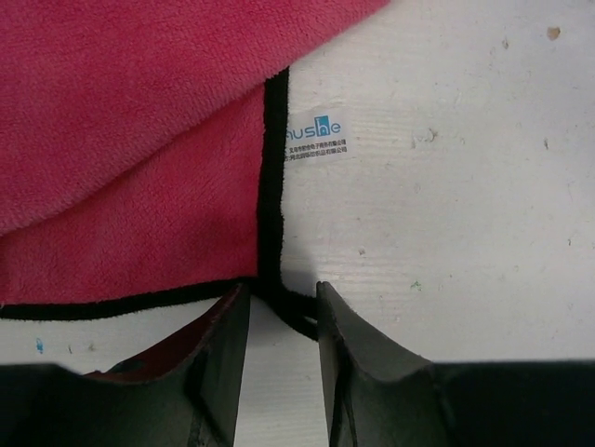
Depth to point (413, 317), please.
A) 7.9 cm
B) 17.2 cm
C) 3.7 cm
B) 17.2 cm
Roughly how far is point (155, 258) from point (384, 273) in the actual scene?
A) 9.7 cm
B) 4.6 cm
A) 9.7 cm
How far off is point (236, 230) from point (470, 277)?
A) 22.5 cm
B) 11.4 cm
B) 11.4 cm
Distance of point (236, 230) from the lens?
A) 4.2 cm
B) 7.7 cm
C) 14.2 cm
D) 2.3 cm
C) 14.2 cm
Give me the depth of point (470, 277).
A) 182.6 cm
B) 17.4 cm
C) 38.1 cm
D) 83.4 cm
B) 17.4 cm
